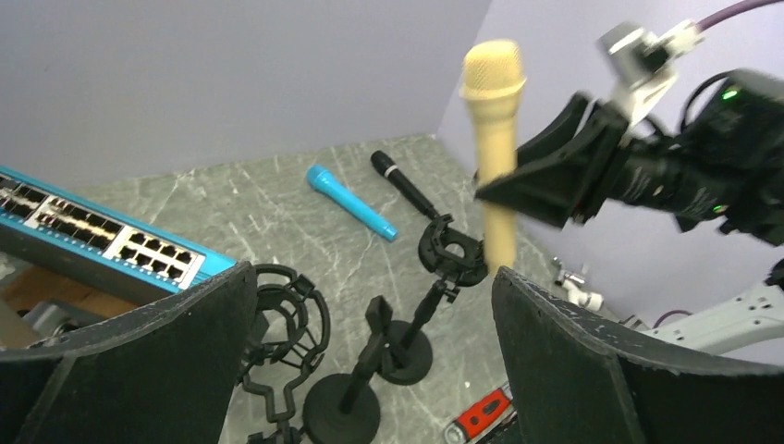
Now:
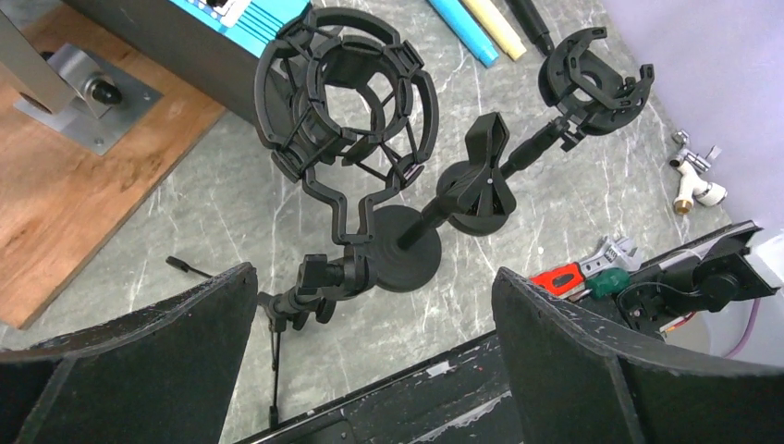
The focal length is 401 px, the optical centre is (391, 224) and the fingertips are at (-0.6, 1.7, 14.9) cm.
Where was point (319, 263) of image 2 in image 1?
[258, 439]
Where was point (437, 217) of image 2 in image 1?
[361, 380]
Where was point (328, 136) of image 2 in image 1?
[256, 349]
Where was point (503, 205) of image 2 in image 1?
[401, 362]
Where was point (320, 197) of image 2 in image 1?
[255, 392]
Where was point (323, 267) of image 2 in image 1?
[261, 442]
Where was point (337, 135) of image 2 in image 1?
[261, 349]
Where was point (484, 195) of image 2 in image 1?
[385, 357]
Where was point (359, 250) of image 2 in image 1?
[286, 423]
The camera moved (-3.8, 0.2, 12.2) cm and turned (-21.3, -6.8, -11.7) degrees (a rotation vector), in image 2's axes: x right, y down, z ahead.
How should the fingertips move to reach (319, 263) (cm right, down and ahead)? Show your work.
In image 1: (258, 439)
Lens distortion: small, but the point shifts too little to triangulate reliably
Depth by eye ≈ 17.1 cm
Right of the camera = (x − centre x) × depth / focal length = (319 − 391) × 17.1 / 401 = -3.1 cm
Down from the camera = (y − centre y) × depth / focal length = (263 − 224) × 17.1 / 401 = 1.7 cm
From the fingertips = (right, down, depth) − fingertips = (-3.1, 1.7, 17.1) − (-0.6, 1.7, 14.9) = (-2.5, 0.0, 2.2) cm
Between the fingers? maybe
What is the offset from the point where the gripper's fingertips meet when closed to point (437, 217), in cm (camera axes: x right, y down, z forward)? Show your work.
In image 1: (361, 380)
Lens distortion: small
With the camera's turn undone = (361, 380) rotated by (21.3, 6.8, 11.7) degrees = (395, 220)
Shift in x = 395 − 437 = -42 px
Pixels from centre = 395 − 391 = 4 px
Depth = (focal length × move right − pixels from centre × move ahead) / shift = (401 × (-3.8) − 4 × 12.2) / (-42) = (-1523.8 − 48.8) / (-42) = -1572.6 / (-42) = 37.4 cm
Right of the camera = (x − centre x) × depth / focal length = (437 − 391) × 37.4 / 401 = 4.3 cm
Down from the camera = (y − centre y) × depth / focal length = (217 − 224) × 37.4 / 401 = -0.7 cm
From the fingertips = (right, down, depth) − fingertips = (4.3, -0.7, 37.4) − (-0.6, 1.7, 14.9) = (4.9, -2.4, 22.5) cm
Between the fingers? no
